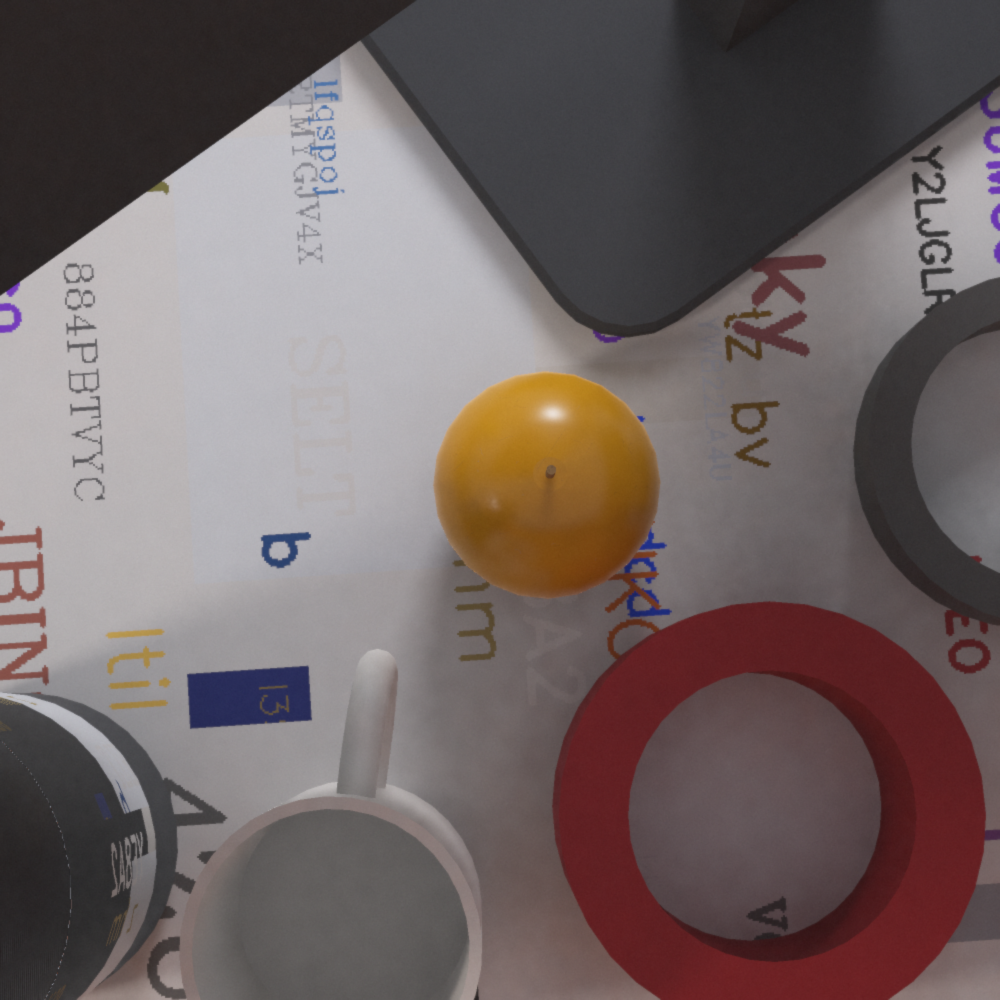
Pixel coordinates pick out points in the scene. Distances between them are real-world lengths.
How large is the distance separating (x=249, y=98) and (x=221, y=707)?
206 millimetres

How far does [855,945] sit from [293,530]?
0.196 meters

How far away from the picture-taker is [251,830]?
19.39 inches

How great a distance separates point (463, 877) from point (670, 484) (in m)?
0.155

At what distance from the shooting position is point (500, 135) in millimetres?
599

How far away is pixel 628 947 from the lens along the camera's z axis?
0.540m

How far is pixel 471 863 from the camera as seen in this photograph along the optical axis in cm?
56.8

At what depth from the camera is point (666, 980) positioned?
1.769 ft

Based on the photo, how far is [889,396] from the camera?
57.9 cm

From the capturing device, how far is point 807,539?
59.9 centimetres

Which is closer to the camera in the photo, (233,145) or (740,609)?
(740,609)

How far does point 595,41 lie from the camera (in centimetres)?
60.2

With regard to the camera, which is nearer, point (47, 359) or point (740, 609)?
point (740, 609)

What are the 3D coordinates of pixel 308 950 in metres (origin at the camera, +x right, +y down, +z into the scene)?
(-0.054, 0.127, 0.582)

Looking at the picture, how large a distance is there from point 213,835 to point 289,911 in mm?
31

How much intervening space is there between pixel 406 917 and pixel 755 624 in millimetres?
132

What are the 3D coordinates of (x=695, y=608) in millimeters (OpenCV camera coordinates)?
(56, 31, 597)

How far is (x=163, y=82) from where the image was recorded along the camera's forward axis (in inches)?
16.08

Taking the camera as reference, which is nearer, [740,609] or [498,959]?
[740,609]

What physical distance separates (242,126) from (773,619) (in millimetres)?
214

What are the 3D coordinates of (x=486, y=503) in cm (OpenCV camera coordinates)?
(-0.4, 0.1, 54.5)
